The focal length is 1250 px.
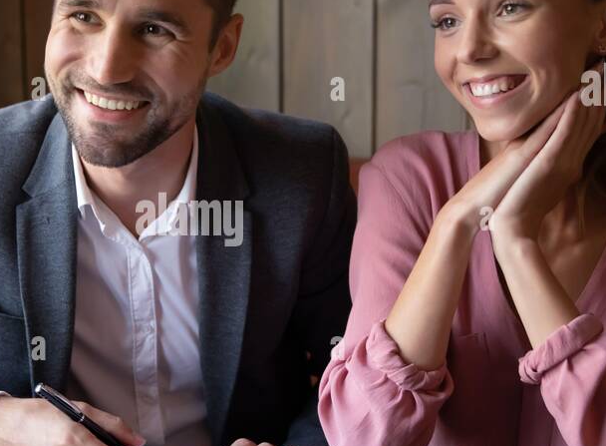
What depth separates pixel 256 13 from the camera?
2.46 metres

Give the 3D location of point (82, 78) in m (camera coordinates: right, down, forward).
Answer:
(-0.27, -0.18, 1.52)

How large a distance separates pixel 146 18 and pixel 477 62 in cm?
40

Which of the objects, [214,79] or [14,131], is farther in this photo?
[214,79]

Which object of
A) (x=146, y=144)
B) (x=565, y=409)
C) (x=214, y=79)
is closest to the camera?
(x=565, y=409)

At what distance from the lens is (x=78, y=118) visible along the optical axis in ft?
5.06

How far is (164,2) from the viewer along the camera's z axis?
1.53 m

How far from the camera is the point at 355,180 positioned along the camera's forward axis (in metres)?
2.04

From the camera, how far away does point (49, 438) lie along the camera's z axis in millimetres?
1211

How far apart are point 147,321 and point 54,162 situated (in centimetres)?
24

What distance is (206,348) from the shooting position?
1.59 m

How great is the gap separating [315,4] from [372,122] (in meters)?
0.25

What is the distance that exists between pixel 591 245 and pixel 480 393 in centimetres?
22

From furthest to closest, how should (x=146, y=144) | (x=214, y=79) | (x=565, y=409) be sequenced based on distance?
(x=214, y=79) → (x=146, y=144) → (x=565, y=409)

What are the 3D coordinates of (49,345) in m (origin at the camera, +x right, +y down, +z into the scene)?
(-0.32, 0.15, 1.54)

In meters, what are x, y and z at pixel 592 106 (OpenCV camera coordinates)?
(0.34, -0.14, 1.50)

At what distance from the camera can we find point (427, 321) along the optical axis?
4.52 feet

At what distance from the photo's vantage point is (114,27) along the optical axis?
151 centimetres

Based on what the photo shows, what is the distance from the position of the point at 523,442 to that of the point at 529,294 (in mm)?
196

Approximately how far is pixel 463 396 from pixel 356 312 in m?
0.16

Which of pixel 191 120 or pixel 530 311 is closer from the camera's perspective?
pixel 530 311

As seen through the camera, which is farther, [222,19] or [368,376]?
[222,19]

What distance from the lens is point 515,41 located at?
1.45m
